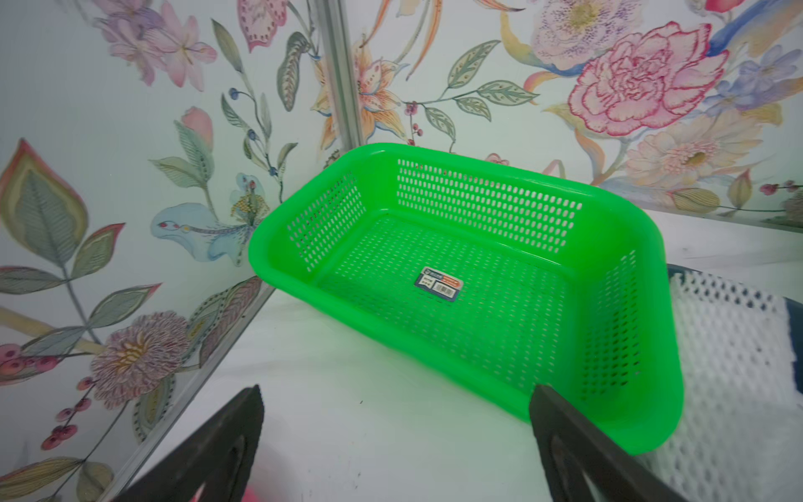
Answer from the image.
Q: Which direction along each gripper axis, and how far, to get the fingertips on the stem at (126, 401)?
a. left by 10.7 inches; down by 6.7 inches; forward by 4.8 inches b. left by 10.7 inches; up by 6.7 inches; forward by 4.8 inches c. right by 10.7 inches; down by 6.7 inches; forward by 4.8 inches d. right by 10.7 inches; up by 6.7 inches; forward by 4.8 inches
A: a. left by 10.7 inches; down by 6.7 inches; forward by 4.8 inches
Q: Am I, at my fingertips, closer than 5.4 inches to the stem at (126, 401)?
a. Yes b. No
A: b. No
